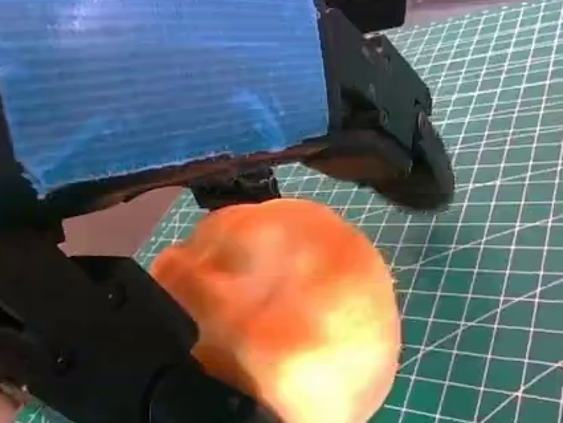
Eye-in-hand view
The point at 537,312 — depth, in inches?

5.6 in.

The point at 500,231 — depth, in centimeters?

16.8 cm.

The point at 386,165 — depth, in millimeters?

123 mm.

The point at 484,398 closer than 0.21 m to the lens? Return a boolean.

True

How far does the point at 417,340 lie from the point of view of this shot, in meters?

0.153 m.

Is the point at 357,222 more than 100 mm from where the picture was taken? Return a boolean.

True

